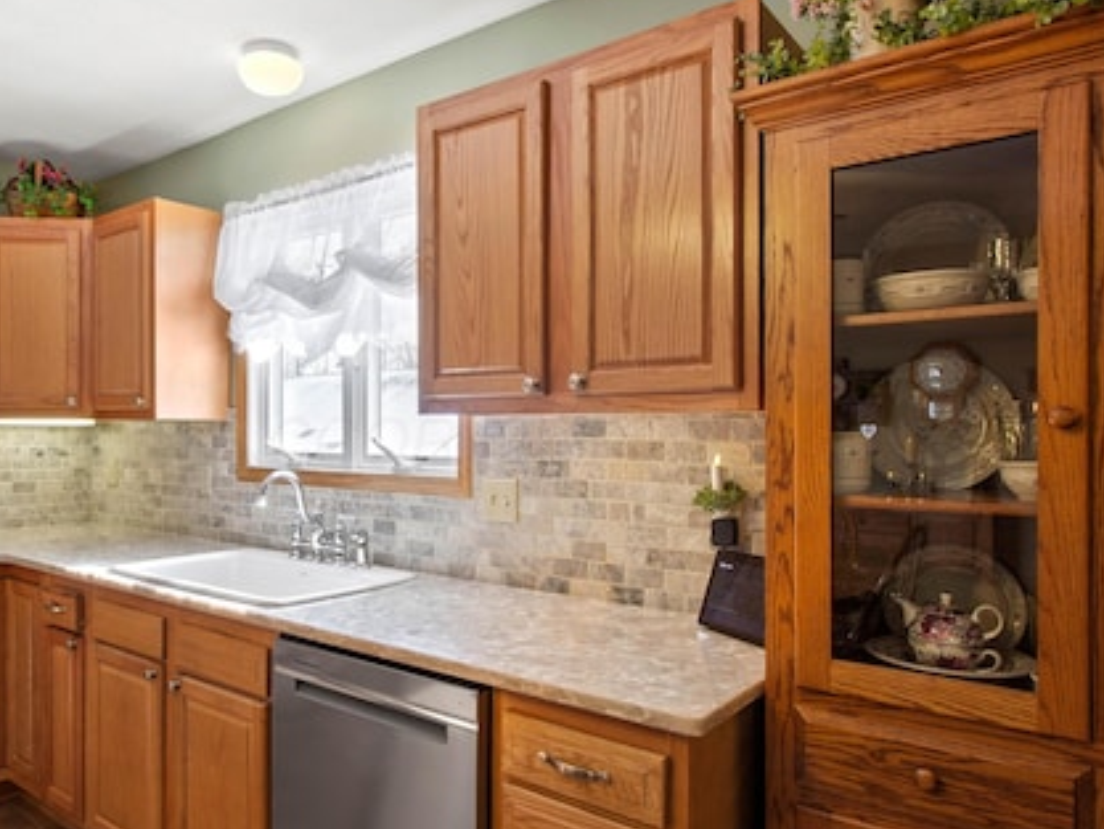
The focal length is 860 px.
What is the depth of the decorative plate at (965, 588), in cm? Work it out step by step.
Edges: (895, 566), (1030, 621)
Physical size ~ 23.5 cm
Size in the image = sqrt((1030 - 895)**2 + (621 - 566)**2) = 146 px
Distance = focal length * physical size / size in the image = 860 * 23.5 / 146 = 138.4 cm
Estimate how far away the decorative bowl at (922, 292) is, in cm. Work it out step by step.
Edges: (874, 293), (986, 284)
Physical size ~ 18.1 cm
Size in the image = sqrt((986 - 874)**2 + (293 - 284)**2) = 112 px
Distance = focal length * physical size / size in the image = 860 * 18.1 / 112 = 139.0 cm
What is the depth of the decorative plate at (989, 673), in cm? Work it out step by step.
Edges: (864, 649), (1035, 671)
Physical size ~ 27.0 cm
Size in the image = sqrt((1035 - 864)**2 + (671 - 649)**2) = 172 px
Distance = focal length * physical size / size in the image = 860 * 27.0 / 172 = 135.0 cm
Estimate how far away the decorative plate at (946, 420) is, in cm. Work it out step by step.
Edges: (872, 433), (1022, 433)
Physical size ~ 24.4 cm
Size in the image = 1022 - 872 = 150 px
Distance = focal length * physical size / size in the image = 860 * 24.4 / 150 = 139.9 cm
